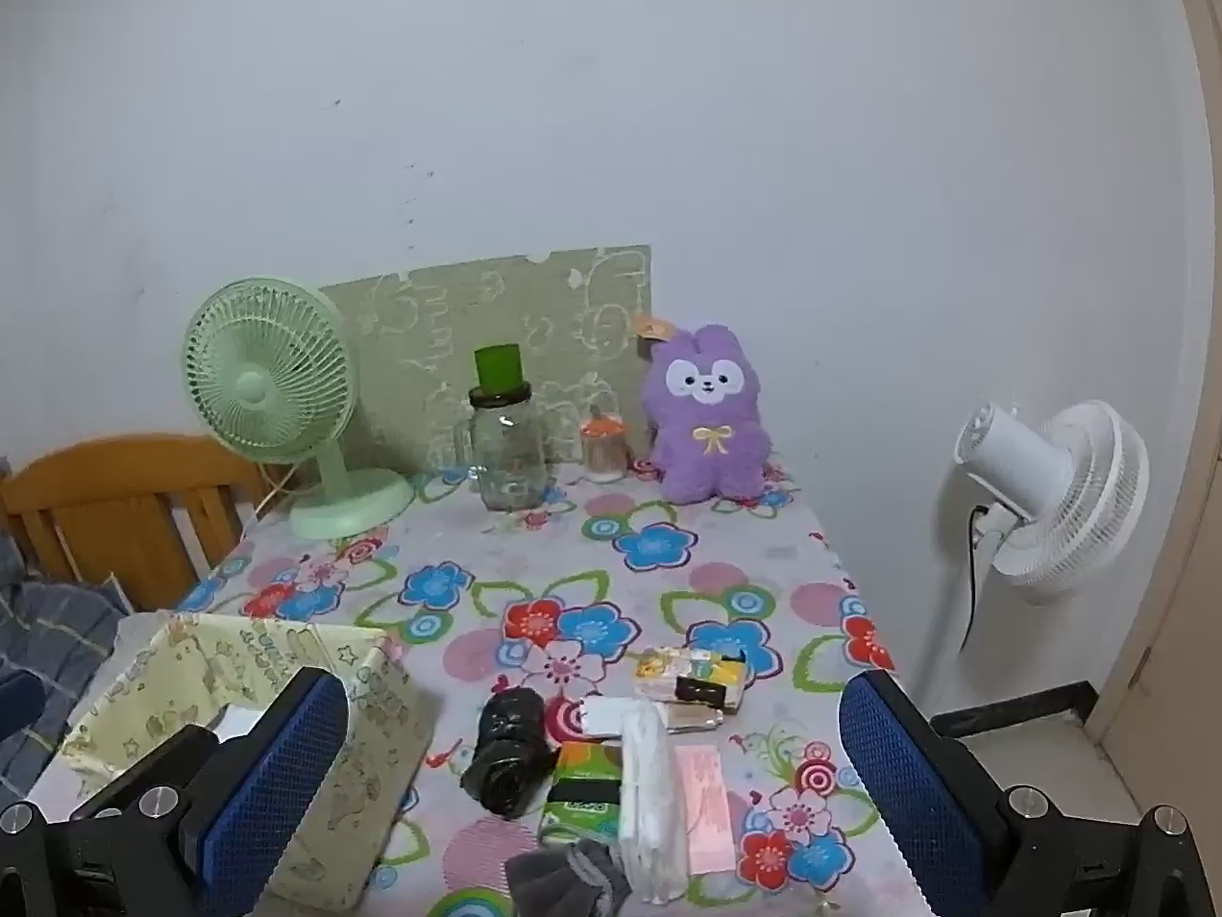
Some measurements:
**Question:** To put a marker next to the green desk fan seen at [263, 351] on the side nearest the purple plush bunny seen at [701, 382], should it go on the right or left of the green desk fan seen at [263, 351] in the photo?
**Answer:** right

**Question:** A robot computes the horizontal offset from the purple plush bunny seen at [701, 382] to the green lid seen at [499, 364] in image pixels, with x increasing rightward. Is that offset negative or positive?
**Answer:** negative

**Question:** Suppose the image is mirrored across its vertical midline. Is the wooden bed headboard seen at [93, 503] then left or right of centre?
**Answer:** right

